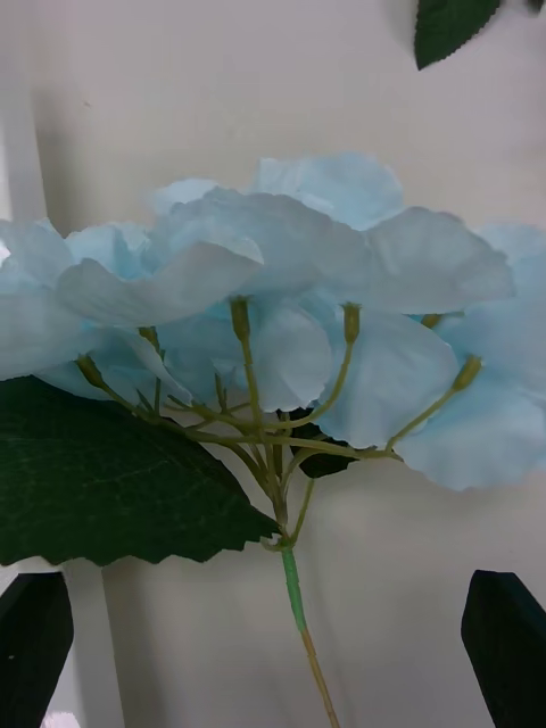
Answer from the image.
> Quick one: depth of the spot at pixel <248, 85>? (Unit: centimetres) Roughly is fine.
Approximately 19 cm.
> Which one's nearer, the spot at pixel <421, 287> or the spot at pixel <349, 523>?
The spot at pixel <421, 287>.
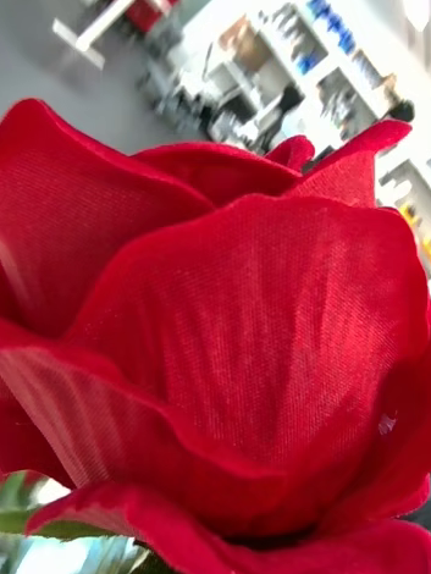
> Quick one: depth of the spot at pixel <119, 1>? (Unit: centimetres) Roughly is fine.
Approximately 427 cm.
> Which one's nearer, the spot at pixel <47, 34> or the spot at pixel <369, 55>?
The spot at pixel <47, 34>.
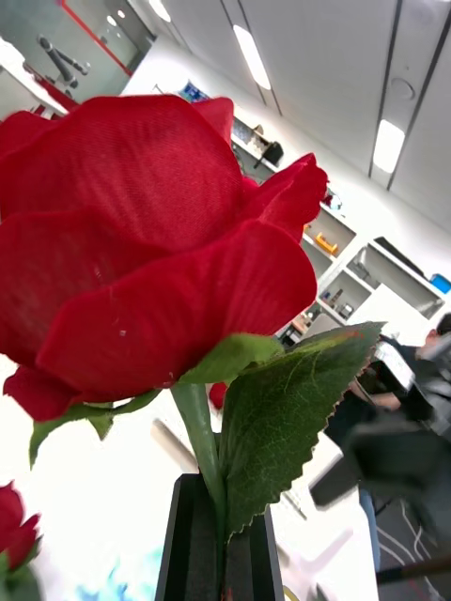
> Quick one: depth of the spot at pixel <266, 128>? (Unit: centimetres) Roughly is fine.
Approximately 566 cm.
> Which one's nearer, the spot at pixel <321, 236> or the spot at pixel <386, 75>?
The spot at pixel <386, 75>.
